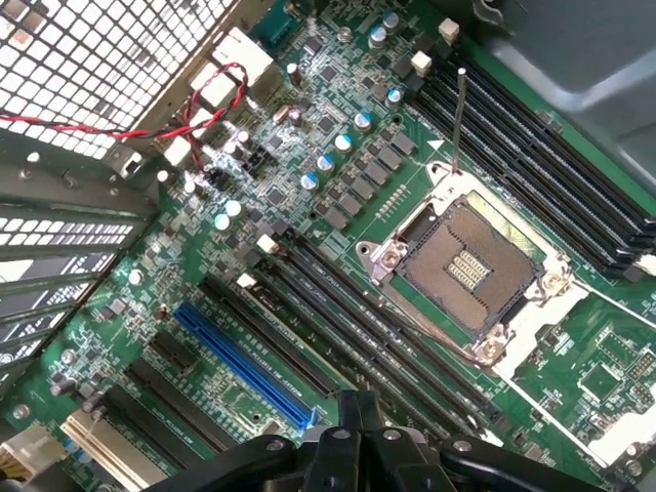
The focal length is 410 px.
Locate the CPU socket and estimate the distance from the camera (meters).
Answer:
(466, 267), 0.212 meters

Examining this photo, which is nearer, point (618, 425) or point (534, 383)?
point (618, 425)

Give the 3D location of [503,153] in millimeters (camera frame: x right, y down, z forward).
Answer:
(90, -50, 205)

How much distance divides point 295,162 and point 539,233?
13.4 cm

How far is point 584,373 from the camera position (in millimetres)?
211

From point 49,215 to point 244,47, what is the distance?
0.110 metres

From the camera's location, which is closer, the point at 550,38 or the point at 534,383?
the point at 550,38

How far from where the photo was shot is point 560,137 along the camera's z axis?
0.203m

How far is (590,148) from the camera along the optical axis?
209 millimetres

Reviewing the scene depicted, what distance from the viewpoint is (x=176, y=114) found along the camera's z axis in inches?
7.84

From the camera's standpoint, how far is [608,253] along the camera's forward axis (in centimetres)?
20.7

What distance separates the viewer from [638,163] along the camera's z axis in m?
0.198

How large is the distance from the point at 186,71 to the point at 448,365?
0.193 metres

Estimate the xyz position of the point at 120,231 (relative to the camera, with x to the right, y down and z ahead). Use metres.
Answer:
(-0.102, -0.010, 0.197)

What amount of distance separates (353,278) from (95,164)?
0.439ft

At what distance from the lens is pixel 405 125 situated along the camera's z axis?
212 mm

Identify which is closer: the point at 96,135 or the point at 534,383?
the point at 96,135

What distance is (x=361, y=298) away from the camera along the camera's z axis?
0.686 ft
